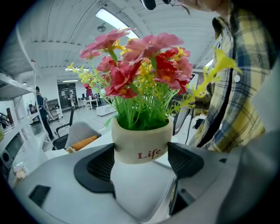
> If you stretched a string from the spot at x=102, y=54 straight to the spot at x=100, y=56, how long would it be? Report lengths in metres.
0.29
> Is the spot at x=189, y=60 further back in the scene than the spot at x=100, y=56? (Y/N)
N
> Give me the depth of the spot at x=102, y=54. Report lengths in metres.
2.87
